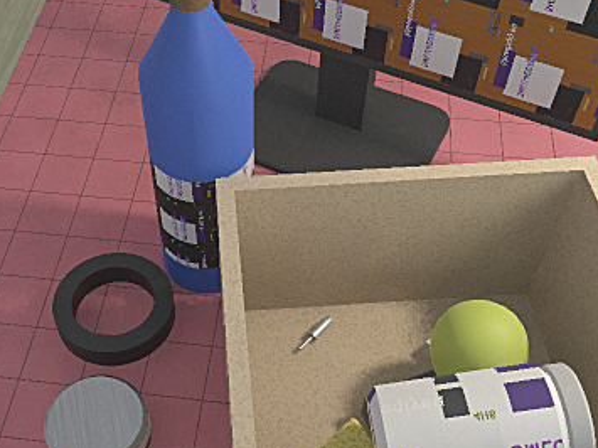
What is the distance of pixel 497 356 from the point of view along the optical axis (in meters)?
0.622

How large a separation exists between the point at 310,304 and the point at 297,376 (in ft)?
0.247

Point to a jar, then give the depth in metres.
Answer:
[480, 432], 0.490 metres

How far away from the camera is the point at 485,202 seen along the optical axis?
67.3cm

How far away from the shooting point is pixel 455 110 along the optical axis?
0.948m

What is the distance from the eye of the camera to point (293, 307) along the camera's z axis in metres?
0.759

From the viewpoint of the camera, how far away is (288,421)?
2.246 ft

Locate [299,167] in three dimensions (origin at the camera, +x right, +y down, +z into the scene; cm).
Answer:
(0.0, -5.9, 86.7)

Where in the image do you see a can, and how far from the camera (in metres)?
(98, 428), 0.637 metres

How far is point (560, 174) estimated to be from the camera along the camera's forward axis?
65.6 cm

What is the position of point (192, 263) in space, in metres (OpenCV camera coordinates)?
(-0.096, 0.036, 0.734)

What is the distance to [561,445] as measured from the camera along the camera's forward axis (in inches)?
19.23

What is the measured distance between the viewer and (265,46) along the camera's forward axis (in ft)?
3.317
